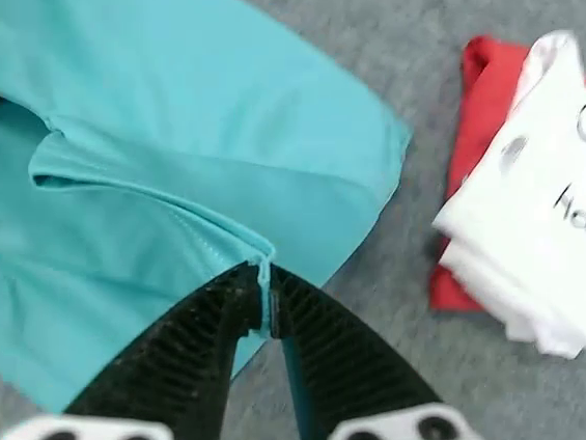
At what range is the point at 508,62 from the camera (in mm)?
276

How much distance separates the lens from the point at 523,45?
1.041 feet

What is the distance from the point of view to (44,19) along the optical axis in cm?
21.8

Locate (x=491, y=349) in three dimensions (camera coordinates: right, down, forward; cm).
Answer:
(13.1, 8.5, 31.2)

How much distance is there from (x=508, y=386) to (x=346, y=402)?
10.97 inches

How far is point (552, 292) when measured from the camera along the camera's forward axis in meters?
0.276

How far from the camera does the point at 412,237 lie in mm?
292

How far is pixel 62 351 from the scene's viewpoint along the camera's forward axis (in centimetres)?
21.1

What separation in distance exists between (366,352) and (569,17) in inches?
13.34

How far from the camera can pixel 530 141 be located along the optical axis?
0.269 meters

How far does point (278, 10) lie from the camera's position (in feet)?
0.871

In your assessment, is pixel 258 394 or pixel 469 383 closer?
pixel 258 394

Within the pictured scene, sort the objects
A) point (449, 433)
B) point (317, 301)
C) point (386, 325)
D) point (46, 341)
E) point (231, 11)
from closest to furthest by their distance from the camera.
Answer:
point (449, 433) < point (317, 301) < point (46, 341) < point (231, 11) < point (386, 325)

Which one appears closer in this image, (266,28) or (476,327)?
(266,28)

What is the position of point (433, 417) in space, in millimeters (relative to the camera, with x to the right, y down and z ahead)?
(24, 33, 80)

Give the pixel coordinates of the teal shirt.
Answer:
[168,148]

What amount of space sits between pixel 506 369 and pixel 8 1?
1.161 feet
